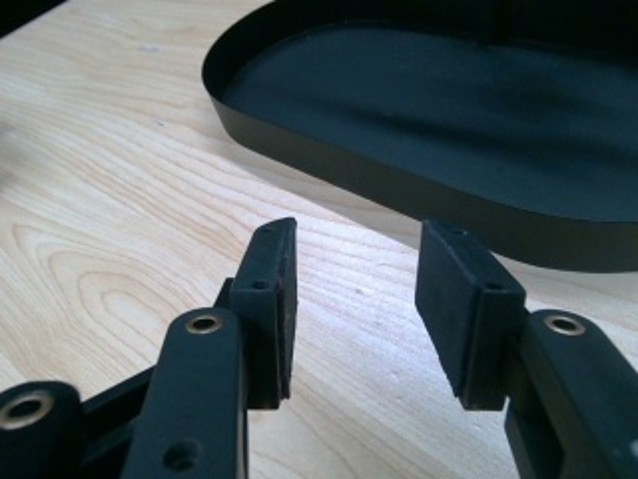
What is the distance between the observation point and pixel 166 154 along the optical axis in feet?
0.877

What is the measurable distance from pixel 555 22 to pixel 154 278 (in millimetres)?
255

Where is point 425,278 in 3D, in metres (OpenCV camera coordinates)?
(0.025, 0.009, 0.101)

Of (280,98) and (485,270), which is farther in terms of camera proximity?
(280,98)

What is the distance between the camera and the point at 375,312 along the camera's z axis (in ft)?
0.554

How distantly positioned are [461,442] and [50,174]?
0.284 m

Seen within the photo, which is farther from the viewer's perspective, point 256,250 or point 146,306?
point 146,306

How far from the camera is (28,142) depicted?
31.6cm

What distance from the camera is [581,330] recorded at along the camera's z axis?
0.224ft

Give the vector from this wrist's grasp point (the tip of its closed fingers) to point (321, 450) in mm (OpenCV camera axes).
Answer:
(-9, 60, 29)

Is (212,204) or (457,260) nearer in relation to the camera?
(457,260)

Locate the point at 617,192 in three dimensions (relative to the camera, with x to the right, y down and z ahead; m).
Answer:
(0.124, -0.019, 0.177)

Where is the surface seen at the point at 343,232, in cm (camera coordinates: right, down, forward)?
(1.1, -0.3, 19.8)

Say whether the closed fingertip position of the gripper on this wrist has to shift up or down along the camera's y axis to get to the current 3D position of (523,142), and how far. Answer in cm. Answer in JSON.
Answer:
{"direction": "up", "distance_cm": 5.5}

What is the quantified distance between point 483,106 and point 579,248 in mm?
107

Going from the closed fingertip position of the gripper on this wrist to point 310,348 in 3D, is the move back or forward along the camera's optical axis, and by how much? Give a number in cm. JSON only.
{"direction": "forward", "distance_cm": 5.3}

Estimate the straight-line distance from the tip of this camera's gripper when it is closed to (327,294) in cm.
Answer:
6.8

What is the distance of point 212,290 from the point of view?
19.3cm

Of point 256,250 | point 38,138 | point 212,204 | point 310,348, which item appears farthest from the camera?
point 38,138

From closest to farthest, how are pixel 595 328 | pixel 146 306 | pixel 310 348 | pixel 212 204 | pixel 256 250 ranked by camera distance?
pixel 595 328, pixel 256 250, pixel 310 348, pixel 146 306, pixel 212 204

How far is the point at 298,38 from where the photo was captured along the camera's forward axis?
0.324m

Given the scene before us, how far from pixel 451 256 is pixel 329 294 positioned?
0.316 feet

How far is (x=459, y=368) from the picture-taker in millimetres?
81

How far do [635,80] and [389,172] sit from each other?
14.6 cm

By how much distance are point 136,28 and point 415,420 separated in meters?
0.431

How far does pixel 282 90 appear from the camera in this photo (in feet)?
0.929

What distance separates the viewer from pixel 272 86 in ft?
0.950
